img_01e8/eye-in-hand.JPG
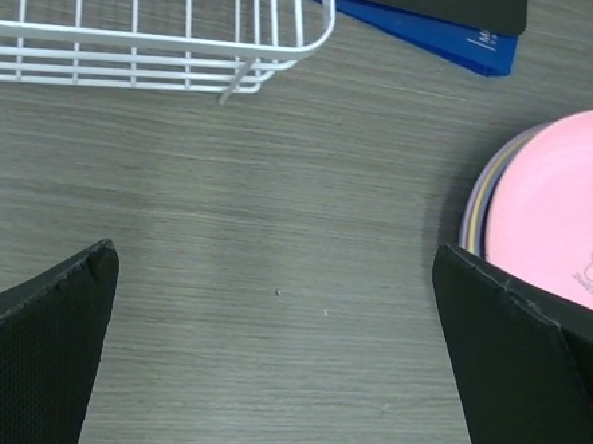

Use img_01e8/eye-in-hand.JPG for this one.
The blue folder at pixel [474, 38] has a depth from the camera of 367mm.
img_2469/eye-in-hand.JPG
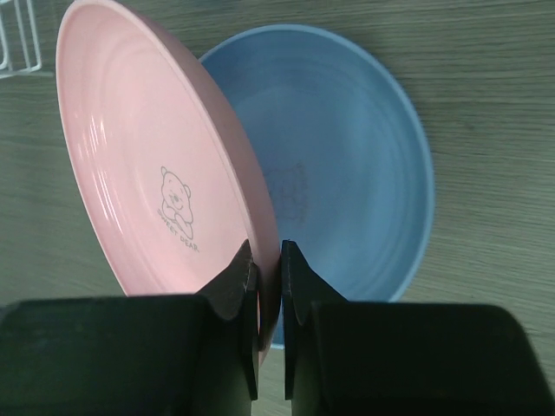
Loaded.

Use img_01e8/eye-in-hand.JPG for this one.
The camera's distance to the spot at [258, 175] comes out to 327mm.
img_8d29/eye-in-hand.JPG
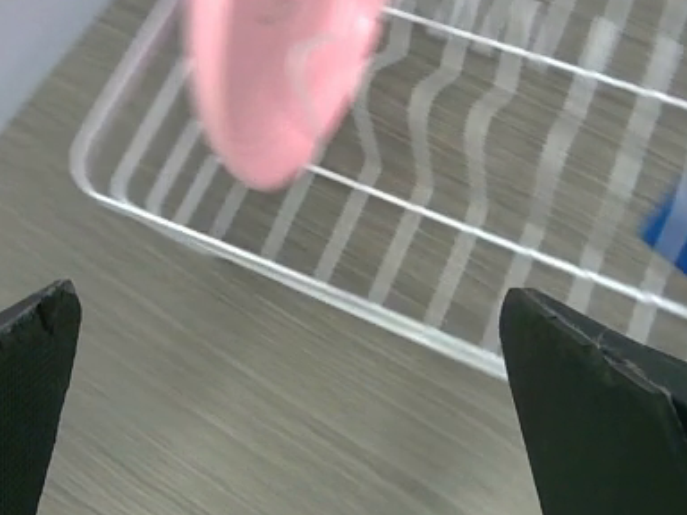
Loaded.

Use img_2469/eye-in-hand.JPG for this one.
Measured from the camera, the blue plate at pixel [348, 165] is 208mm away.
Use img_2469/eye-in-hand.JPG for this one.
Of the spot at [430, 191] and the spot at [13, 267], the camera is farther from the spot at [13, 267].
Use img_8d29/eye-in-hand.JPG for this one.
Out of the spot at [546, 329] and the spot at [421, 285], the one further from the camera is the spot at [421, 285].
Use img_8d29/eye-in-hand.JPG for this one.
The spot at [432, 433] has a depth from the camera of 350mm.
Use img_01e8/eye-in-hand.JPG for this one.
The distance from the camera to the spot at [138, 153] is 310mm.
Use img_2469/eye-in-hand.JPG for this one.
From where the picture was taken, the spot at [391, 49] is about 207mm away.
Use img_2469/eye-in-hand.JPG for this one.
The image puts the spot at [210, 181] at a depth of 161mm.
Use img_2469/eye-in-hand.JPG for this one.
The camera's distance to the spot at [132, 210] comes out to 226mm.
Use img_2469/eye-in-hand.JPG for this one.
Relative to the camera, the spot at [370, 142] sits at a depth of 198mm.
